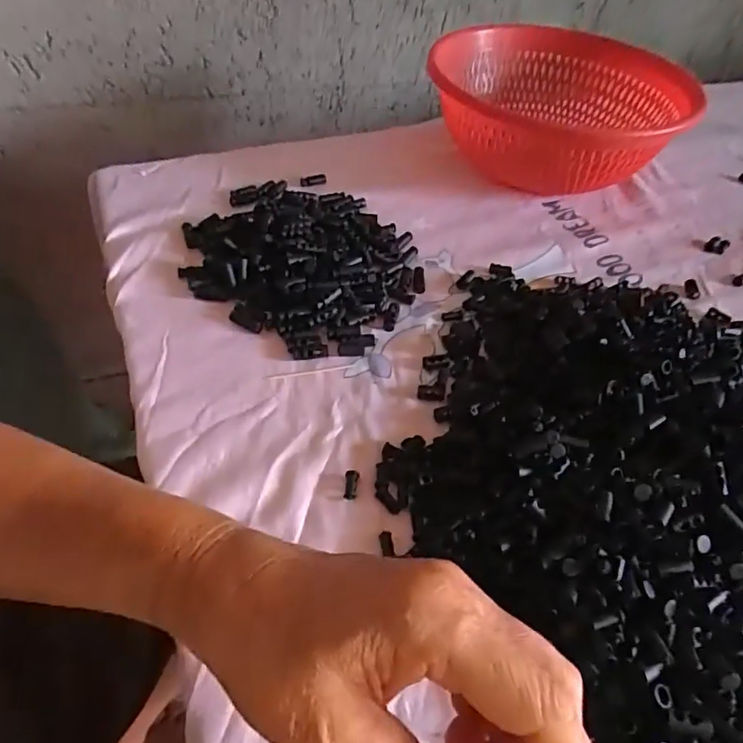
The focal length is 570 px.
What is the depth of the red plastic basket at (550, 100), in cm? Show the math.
Opposite edges: (440, 106), (706, 106)
Actual span ≈ 27.1 cm
Span in the image = 706 - 440 = 266 px
Depth = focal length * actual span / span in the image = 570 * 27.1 / 266 = 58.1 cm
